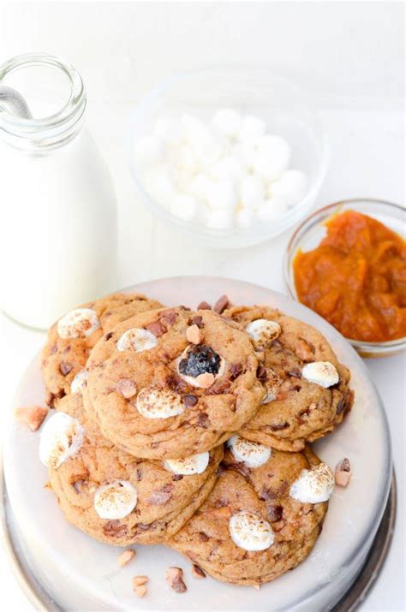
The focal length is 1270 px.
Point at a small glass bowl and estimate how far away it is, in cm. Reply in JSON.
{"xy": [250, 101], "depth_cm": 76.3}
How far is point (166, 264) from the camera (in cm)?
70.7
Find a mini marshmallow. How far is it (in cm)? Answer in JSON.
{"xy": [60, 440], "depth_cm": 53.5}
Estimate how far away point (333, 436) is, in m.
0.559
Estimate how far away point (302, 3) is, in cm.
73.5
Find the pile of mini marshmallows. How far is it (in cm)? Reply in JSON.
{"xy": [219, 170], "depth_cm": 70.0}
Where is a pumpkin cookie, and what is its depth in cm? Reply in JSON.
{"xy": [120, 482], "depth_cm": 52.4}
